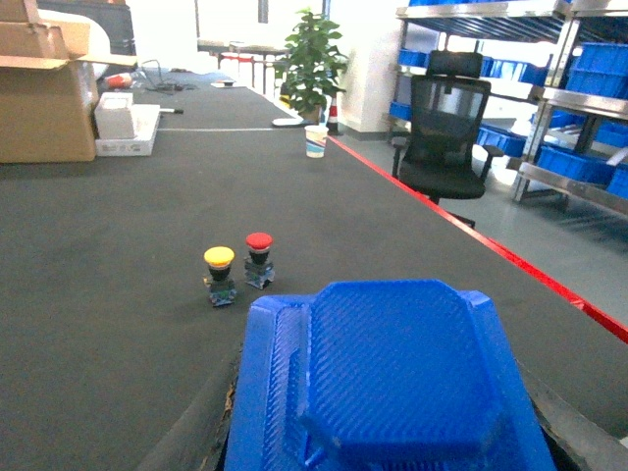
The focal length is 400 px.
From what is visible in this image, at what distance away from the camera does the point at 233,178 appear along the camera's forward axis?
1.023m

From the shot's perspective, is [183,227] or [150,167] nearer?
[183,227]

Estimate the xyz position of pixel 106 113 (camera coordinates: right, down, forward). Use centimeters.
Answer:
(-57.5, -35.1, 105.2)

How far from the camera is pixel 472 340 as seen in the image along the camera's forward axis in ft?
0.229

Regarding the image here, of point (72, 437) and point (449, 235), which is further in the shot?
point (449, 235)

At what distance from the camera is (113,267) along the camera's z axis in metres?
0.622

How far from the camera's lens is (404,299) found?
73 mm

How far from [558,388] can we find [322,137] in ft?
3.062

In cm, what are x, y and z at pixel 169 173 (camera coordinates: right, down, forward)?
(-39.3, -18.4, 101.6)

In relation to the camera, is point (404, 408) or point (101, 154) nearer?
point (404, 408)

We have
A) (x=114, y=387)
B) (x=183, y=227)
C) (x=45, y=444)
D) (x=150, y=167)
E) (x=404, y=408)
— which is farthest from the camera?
(x=150, y=167)

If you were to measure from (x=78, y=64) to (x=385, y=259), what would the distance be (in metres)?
0.902

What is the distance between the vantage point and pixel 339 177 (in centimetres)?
109.3

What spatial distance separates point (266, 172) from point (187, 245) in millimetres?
438

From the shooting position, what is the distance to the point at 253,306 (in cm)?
7.7

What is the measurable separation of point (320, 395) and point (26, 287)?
0.652m

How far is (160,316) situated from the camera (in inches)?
20.64

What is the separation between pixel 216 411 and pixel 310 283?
55.4cm

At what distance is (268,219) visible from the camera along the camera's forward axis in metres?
0.824

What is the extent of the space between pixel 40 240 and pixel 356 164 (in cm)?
82.5

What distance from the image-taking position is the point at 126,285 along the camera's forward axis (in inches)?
22.94

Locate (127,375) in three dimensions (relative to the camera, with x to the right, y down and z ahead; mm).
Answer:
(-216, 144, 436)

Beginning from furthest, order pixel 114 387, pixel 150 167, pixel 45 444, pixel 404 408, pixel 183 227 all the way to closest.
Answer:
pixel 150 167 → pixel 183 227 → pixel 114 387 → pixel 45 444 → pixel 404 408
